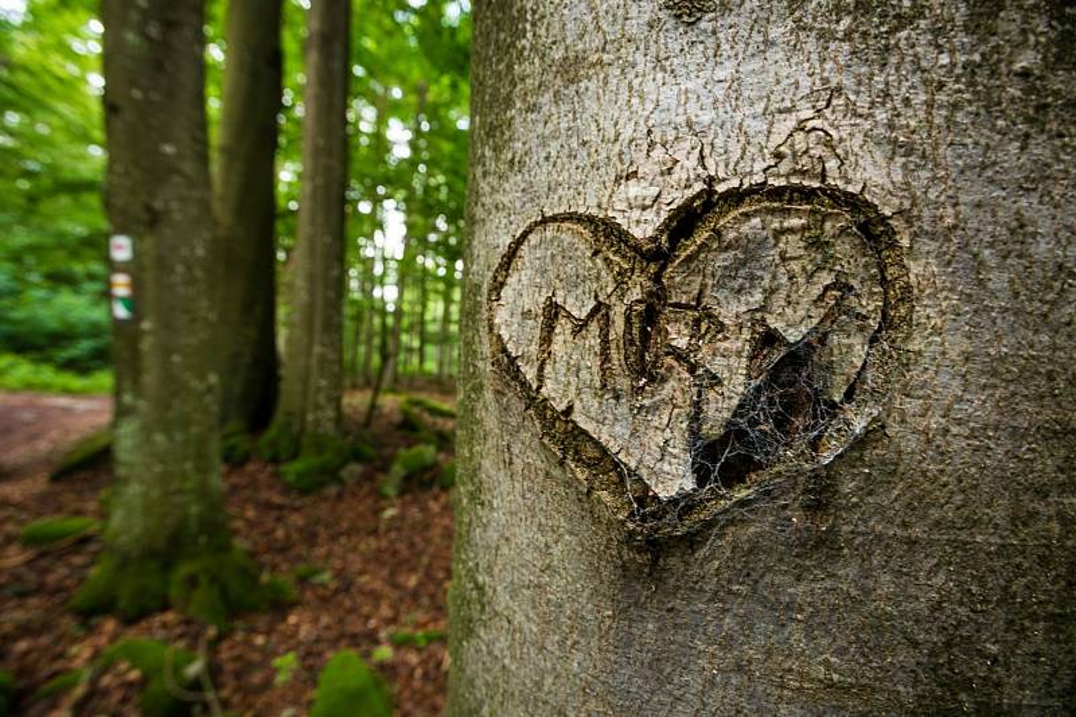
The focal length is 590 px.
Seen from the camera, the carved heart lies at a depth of 10.8 inches.
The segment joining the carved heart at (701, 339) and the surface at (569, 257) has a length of 2.9 inches.
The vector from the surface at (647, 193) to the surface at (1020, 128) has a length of 6.5 inches.
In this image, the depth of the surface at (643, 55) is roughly 10.8 inches.
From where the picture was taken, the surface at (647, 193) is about 10.9 inches away.
